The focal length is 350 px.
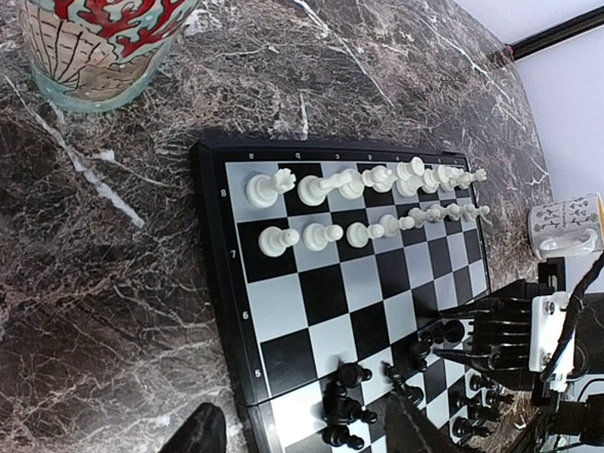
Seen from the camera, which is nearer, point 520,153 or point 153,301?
point 153,301

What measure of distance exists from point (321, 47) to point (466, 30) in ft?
1.241

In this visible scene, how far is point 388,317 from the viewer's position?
23.0cm

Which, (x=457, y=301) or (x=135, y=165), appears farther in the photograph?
(x=457, y=301)

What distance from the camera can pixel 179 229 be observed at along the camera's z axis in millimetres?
178

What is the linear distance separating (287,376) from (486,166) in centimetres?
36.5

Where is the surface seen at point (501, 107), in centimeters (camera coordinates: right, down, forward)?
(32.7, -19.6, 49.0)

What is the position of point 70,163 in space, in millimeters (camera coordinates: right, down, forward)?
(-116, -32, 148)

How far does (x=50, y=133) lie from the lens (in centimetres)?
14.3

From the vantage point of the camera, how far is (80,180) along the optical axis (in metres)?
0.150

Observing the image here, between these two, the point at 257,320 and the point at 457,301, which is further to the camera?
the point at 457,301

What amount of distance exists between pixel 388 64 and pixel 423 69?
6.7 cm

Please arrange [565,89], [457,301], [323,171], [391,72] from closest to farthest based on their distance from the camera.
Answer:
1. [323,171]
2. [457,301]
3. [391,72]
4. [565,89]

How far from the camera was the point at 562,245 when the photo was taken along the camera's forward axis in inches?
15.79

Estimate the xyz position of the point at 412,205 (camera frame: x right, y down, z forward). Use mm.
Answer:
(86, -16, 265)

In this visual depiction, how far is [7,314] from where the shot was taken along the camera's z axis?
11.9 cm

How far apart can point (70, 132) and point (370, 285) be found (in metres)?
0.200

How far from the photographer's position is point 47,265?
0.444 ft

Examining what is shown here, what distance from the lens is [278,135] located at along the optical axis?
22.4cm

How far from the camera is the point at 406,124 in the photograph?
0.310 metres

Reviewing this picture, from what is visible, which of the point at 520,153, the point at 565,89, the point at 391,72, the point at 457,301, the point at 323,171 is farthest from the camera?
the point at 565,89

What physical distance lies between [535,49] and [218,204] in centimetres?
84.8

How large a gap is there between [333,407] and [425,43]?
0.399 meters
